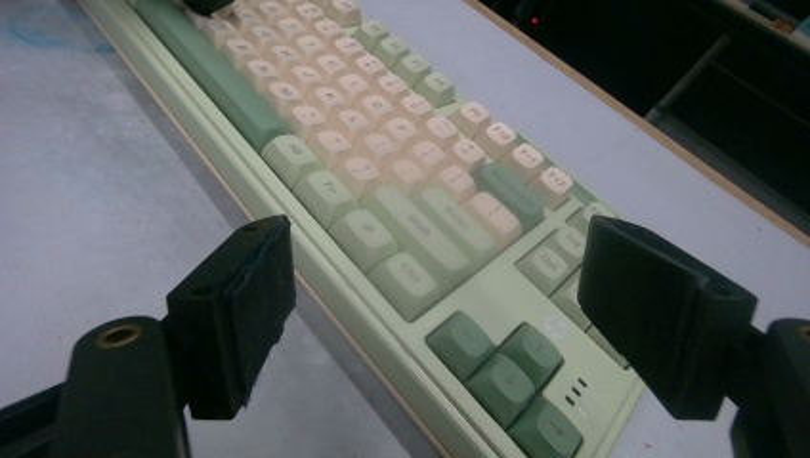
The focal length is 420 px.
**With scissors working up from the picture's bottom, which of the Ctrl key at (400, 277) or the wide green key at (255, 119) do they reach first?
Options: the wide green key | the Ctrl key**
the Ctrl key

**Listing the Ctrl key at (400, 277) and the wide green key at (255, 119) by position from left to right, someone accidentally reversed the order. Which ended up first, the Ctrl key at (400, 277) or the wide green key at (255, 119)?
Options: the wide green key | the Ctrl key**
the Ctrl key

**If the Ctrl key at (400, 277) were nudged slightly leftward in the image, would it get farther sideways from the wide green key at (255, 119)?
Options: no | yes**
no

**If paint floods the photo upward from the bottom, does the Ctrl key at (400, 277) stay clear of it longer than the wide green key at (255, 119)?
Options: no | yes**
no

